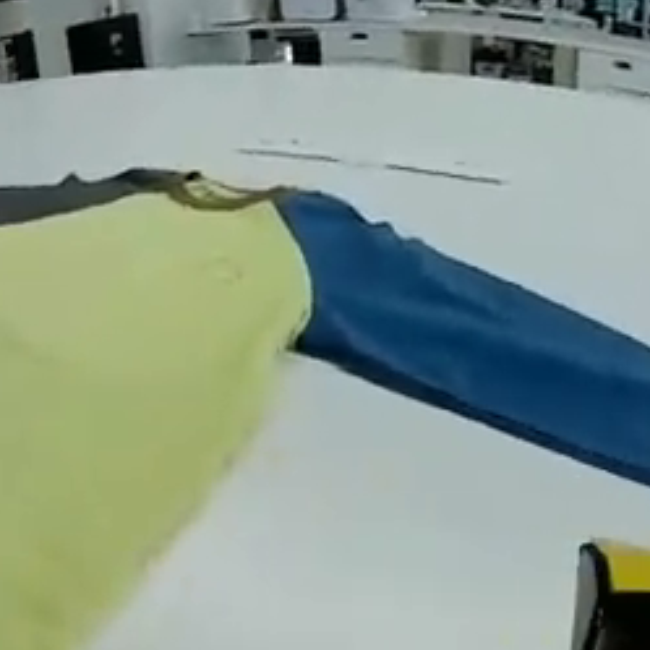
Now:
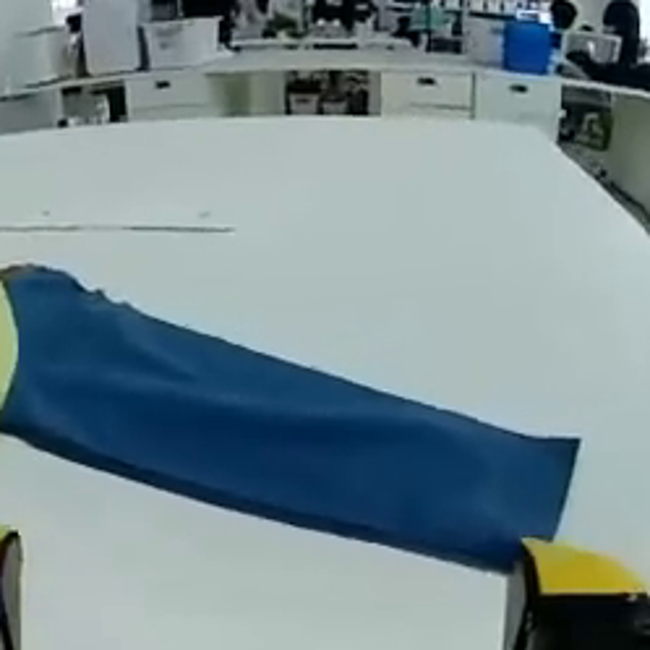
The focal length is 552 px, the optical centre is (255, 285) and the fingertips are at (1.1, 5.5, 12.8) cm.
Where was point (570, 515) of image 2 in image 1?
out of view
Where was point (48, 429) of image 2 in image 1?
[363, 355]
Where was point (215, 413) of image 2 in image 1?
[535, 359]
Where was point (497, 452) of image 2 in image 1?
out of view
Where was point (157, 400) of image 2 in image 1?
[473, 339]
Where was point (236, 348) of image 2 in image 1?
[536, 297]
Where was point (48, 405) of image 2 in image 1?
[358, 331]
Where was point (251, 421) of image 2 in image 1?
[573, 370]
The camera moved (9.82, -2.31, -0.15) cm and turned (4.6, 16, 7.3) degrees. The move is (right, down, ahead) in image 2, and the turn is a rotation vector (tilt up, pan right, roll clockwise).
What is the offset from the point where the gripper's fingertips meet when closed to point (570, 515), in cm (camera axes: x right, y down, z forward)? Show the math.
Same point in image 1: out of view, so can't triangulate
Depth by eye: about 21.1 cm
Right of the camera: about 14.6 cm
Down from the camera: about 10.7 cm
Offset = (right, down, depth) - fingertips = (14.6, 10.7, 21.1) - (1.1, 5.5, 12.8) = (13.5, 5.2, 8.3) cm
Between the fingers? no
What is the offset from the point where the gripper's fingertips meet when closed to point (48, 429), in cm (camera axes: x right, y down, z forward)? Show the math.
Same point in image 1: (363, 355)
Lens distortion: too large to triangulate
Depth by eye: about 28.4 cm
Right of the camera: about -11.5 cm
Down from the camera: about 8.0 cm
Offset = (right, down, depth) - fingertips = (-11.5, 8.0, 28.4) - (1.1, 5.5, 12.8) = (-12.6, 2.5, 15.6) cm
Between the fingers? no
